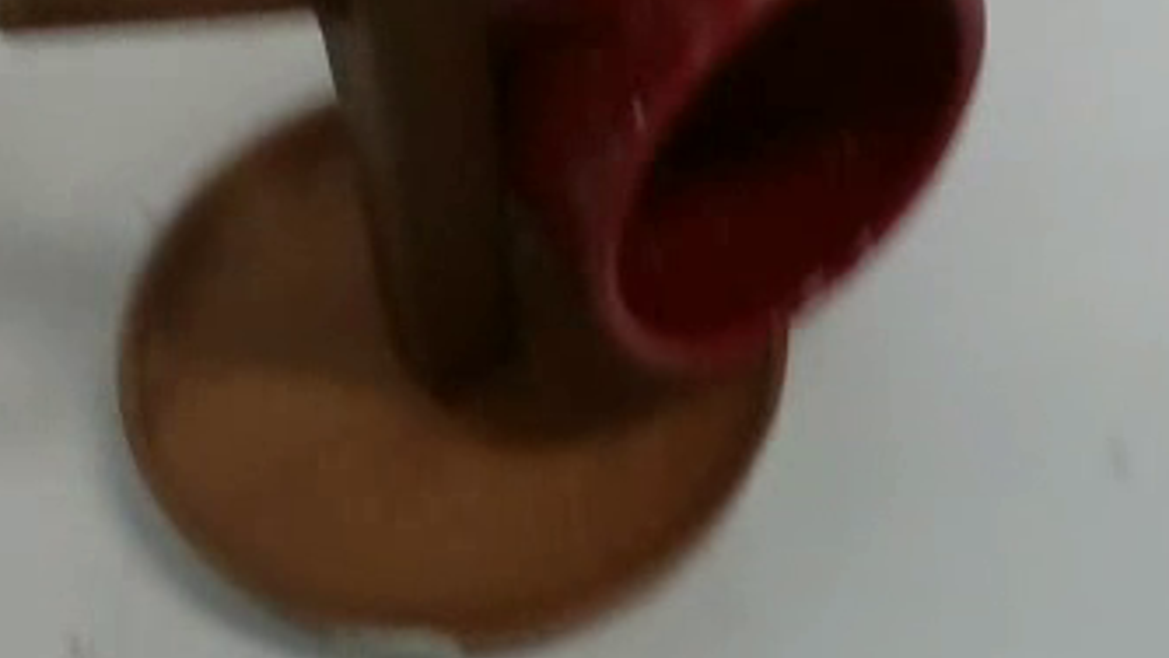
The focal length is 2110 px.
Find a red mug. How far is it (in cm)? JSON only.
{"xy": [792, 78], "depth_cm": 45.2}
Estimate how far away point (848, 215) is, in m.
0.451
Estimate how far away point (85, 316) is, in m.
0.490
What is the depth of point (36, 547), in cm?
46.2
